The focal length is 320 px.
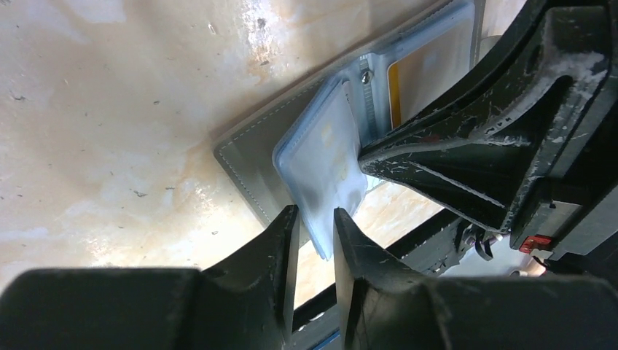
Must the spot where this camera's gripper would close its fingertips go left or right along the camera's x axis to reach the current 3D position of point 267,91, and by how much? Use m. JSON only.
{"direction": "left", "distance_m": 0.020}

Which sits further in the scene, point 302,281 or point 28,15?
point 302,281

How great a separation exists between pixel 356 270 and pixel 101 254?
0.387ft

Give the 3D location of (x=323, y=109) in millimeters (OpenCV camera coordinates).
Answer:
(4, -28, 136)

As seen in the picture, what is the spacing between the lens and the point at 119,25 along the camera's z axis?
93 mm

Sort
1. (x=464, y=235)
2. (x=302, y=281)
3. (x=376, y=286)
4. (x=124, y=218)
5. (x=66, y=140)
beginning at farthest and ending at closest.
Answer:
(x=464, y=235), (x=302, y=281), (x=124, y=218), (x=66, y=140), (x=376, y=286)

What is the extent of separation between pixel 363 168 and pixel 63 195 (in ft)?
0.443

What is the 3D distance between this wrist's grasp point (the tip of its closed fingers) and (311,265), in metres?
0.100

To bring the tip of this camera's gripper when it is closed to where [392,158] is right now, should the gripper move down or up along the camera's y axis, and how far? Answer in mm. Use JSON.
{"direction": "up", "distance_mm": 28}

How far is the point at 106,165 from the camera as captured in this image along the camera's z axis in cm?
11.5

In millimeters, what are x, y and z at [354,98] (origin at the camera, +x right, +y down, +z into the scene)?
(20, -37, 153)

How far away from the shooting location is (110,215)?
12.7cm

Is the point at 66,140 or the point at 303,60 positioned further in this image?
the point at 303,60

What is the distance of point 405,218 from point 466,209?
123 millimetres

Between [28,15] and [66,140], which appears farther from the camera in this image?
[66,140]

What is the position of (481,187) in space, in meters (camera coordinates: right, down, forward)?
(0.074, 0.006, 0.138)

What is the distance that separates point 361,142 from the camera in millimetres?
174

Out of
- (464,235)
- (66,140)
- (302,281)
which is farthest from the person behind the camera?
(464,235)

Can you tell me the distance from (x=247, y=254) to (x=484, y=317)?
6.8cm

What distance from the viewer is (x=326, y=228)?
17.2 centimetres

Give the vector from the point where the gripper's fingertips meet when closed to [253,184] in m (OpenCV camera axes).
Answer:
(-0.030, -0.014, 0.008)

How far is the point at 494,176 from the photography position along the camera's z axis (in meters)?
0.137

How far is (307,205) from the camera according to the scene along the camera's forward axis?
5.84 inches

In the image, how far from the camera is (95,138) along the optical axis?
10.8 cm

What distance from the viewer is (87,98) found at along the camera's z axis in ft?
0.327

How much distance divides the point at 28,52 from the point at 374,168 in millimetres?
145
